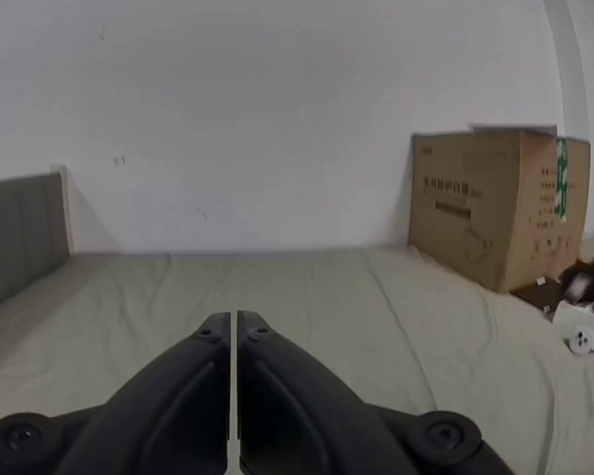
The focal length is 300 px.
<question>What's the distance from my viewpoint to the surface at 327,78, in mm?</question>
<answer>1109 millimetres</answer>
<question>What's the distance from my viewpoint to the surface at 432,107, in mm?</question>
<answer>1241 millimetres</answer>
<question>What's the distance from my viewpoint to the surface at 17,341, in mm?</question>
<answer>444 millimetres</answer>
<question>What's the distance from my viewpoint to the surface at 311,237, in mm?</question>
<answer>1274 millimetres</answer>
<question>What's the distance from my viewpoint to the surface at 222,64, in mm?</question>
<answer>1007 millimetres</answer>
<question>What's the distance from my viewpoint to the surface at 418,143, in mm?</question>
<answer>1229 millimetres</answer>
